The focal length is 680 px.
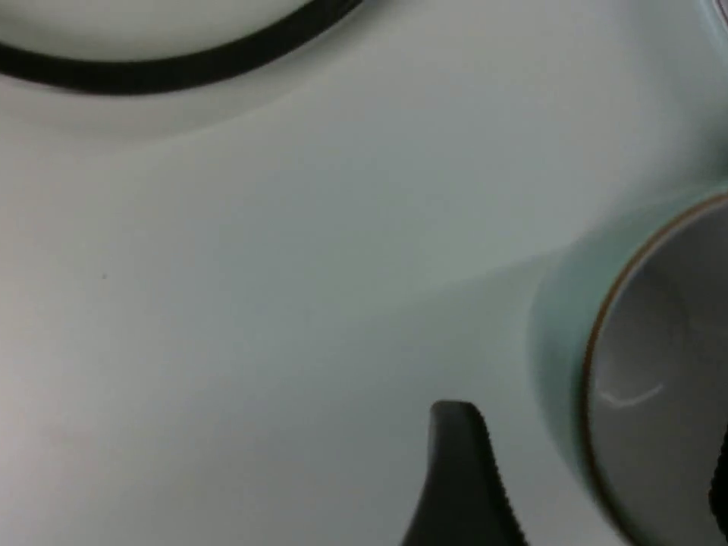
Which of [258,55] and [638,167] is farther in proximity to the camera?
[638,167]

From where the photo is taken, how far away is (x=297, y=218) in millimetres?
186

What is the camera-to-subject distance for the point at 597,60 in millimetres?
188

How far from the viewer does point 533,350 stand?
0.192 metres

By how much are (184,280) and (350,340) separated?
48 millimetres

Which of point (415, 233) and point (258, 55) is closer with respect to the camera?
point (258, 55)

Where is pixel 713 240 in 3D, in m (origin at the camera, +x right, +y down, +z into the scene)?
(0.096, -0.009, 0.193)

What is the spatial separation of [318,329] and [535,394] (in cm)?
6.3

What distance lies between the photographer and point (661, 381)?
0.637 feet

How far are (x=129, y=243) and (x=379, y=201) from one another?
0.226 ft

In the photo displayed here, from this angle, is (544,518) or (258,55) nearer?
(258,55)

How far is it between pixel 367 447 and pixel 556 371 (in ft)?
0.185

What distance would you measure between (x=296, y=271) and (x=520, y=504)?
9.1 cm

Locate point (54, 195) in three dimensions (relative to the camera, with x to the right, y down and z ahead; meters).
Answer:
(-0.083, -0.021, 0.182)

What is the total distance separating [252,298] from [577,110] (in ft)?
0.335

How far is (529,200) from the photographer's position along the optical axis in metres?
0.190

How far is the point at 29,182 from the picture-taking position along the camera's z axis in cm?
18.2

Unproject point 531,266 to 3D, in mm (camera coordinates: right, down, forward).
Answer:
(46, -2, 191)

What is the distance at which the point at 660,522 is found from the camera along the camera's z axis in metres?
0.196

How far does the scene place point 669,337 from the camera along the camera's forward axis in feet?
0.636

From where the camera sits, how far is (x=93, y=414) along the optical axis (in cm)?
18.6
